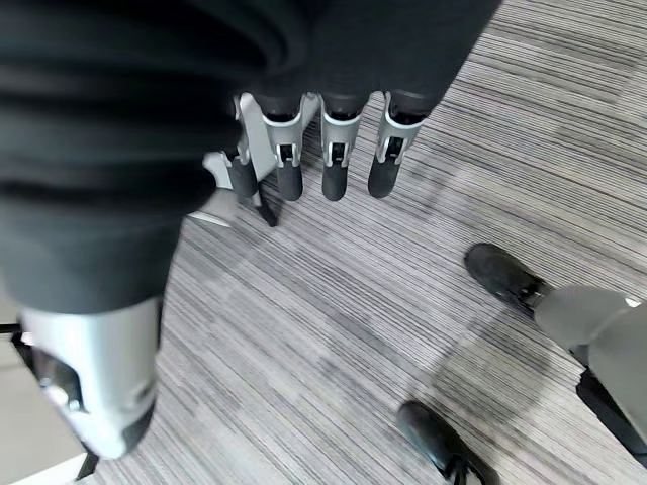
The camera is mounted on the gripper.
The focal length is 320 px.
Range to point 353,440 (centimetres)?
About 60.3 cm.

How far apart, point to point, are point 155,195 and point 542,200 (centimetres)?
About 60.9 cm.

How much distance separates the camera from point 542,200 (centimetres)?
About 51.2 cm.

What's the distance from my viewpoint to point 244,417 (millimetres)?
About 686 mm.

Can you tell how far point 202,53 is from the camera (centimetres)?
About 5.4 cm.

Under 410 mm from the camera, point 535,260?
No.

